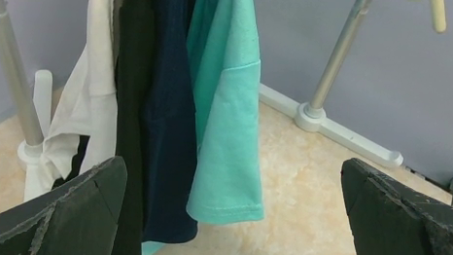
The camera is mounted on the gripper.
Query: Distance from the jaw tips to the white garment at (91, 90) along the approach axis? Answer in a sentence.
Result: The forward distance from the fingertips along the gripper's pointing direction to the white garment at (91, 90) is 116 mm.
